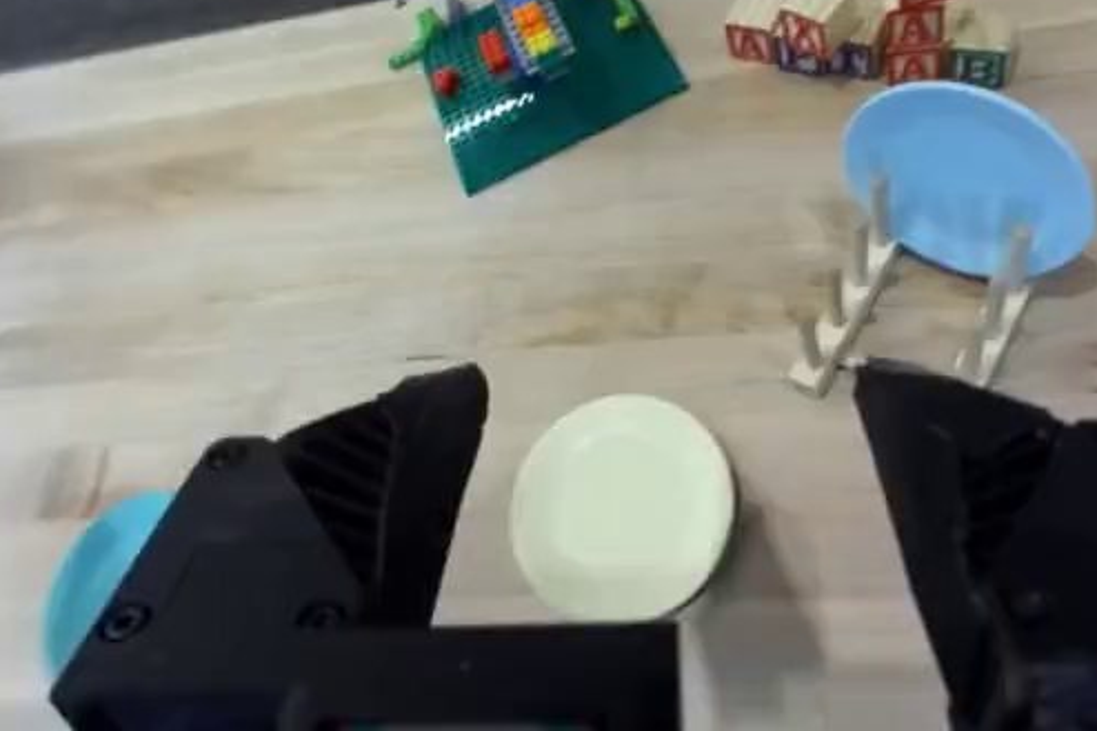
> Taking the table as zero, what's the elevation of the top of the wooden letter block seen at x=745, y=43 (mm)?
23
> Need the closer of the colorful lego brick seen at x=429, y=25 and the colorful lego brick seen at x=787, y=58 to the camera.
colorful lego brick seen at x=787, y=58
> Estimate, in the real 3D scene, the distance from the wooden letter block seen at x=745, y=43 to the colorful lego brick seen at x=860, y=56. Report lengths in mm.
74
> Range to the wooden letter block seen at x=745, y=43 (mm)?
506
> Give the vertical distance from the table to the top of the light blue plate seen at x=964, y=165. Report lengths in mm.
116
